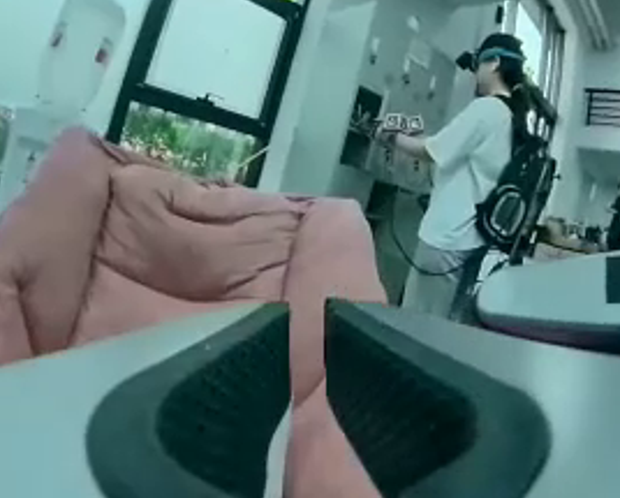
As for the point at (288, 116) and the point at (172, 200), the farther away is the point at (288, 116).
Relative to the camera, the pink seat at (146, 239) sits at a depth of 24 inches.
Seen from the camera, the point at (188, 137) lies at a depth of 76 inches.
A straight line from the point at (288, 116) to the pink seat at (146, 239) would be 65 inches long.
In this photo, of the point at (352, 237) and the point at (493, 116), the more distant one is the point at (493, 116).
